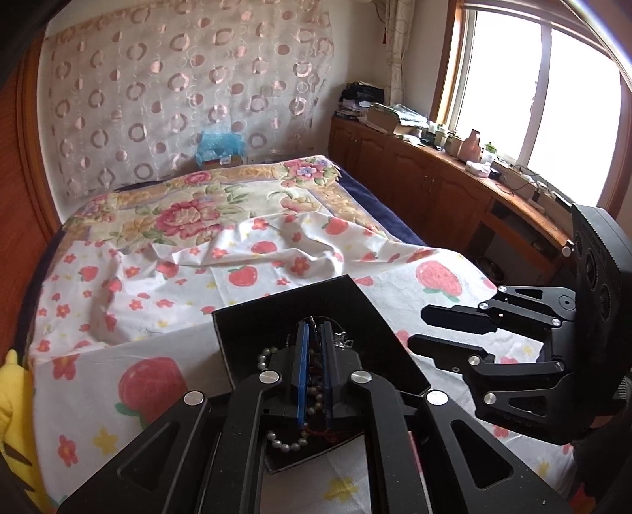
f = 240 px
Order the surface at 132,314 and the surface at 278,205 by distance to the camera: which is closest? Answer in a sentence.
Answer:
Checking the surface at 132,314 against the surface at 278,205, the one with less depth is the surface at 132,314.
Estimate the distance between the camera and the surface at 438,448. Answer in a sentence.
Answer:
Looking through the camera, the surface at 438,448 is about 4.6 cm away.
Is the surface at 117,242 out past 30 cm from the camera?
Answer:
Yes
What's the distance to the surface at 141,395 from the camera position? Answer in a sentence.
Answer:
The estimated depth of the surface at 141,395 from the camera is 15.8 cm.
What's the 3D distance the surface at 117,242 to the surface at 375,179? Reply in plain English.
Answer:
Straight-line distance, the surface at 117,242 to the surface at 375,179: 165.0 cm.
